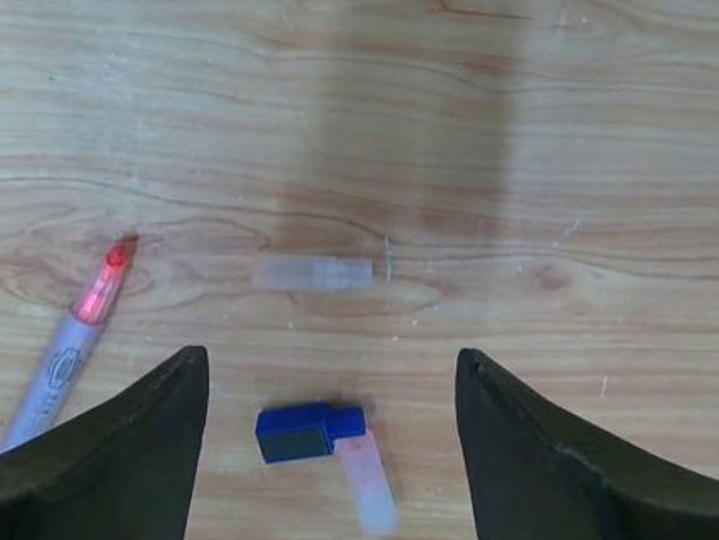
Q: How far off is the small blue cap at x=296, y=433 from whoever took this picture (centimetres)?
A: Close to 19.9 cm.
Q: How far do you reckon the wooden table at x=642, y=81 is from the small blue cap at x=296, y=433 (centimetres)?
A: Roughly 13.7 cm.
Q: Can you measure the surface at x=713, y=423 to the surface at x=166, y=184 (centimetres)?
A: ~18.5 cm
